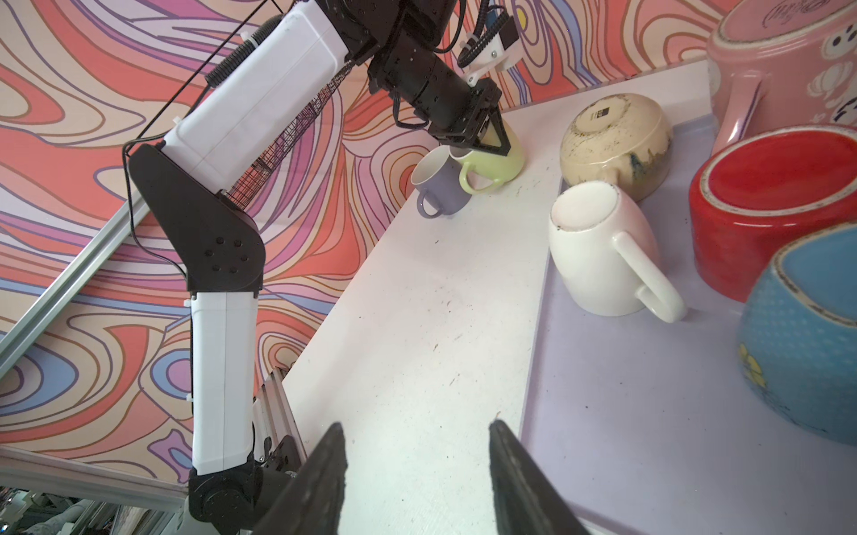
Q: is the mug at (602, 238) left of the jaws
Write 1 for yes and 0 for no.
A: 0
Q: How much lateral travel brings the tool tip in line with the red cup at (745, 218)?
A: Roughly 8.2 in to the right for the red cup at (745, 218).
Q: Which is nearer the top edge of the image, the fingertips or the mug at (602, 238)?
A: The mug at (602, 238) is nearer the top of the image than the fingertips.
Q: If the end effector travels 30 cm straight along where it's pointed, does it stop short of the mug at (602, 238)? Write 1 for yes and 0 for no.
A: 0
